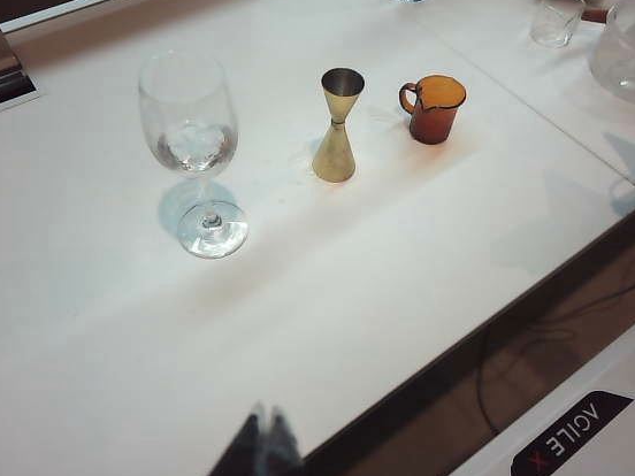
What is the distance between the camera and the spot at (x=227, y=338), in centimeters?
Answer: 49.2 cm
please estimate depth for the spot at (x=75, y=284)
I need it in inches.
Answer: 20.4 in
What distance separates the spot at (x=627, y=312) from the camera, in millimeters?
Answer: 1053 mm
